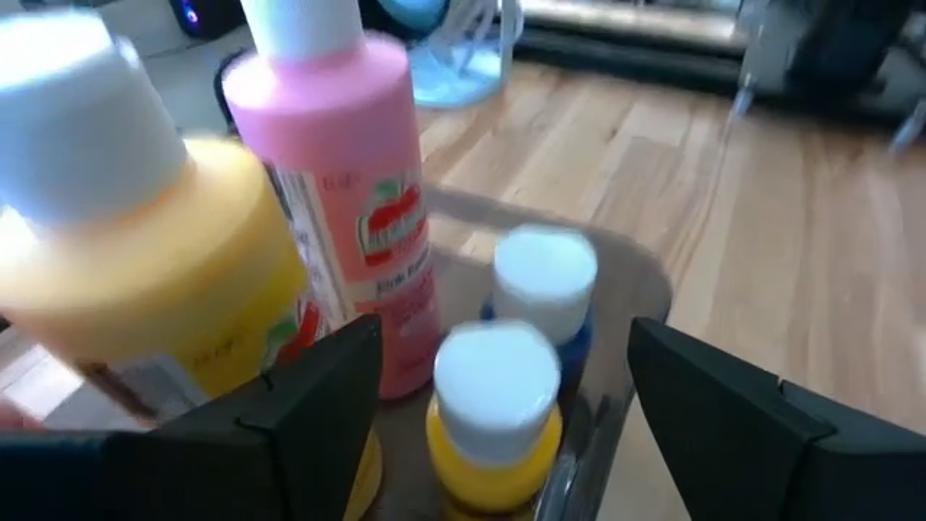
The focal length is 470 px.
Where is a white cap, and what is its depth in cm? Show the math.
Position in the image: (497, 362)
Edge pixels: (497, 322), (497, 466)
Apparent size = 466 - 322 = 144 px
True size ~ 3.2 cm
Depth = focal length * true size / apparent size = 470 * 3.2 / 144 = 10.4 cm
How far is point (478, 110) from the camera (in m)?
0.389
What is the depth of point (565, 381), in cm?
14.1
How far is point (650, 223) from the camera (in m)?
0.285
